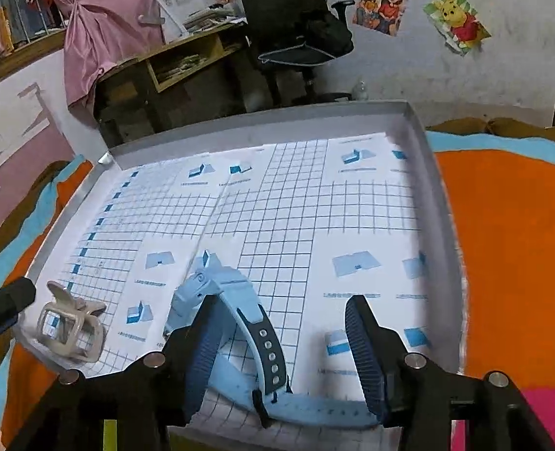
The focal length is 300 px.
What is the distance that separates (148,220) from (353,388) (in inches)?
8.31

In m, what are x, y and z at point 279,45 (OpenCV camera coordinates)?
(0.008, -0.901, 1.304)

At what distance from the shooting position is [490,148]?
20.7 centimetres

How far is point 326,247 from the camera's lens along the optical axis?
18.0 cm

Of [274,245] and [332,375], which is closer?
[332,375]

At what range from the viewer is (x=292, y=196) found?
0.216 metres

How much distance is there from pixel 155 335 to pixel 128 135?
3.830 ft

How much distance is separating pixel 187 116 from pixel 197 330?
1.629 meters

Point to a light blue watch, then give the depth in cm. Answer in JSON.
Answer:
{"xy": [234, 310], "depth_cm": 12.2}

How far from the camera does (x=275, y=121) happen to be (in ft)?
0.833

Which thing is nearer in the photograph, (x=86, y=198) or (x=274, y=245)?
(x=274, y=245)

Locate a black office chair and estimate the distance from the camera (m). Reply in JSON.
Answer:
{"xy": [294, 19], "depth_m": 1.266}

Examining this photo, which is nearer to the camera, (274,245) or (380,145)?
(274,245)

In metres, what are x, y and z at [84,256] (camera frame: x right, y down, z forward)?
(-0.185, 0.030, 0.243)

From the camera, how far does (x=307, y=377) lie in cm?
13.0

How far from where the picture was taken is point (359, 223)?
0.602 ft

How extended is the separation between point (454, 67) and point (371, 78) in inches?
21.55

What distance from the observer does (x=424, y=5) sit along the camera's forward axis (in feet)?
3.957

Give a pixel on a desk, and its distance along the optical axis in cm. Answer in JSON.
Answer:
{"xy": [182, 78], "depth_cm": 99.4}

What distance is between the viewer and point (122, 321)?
0.612 feet
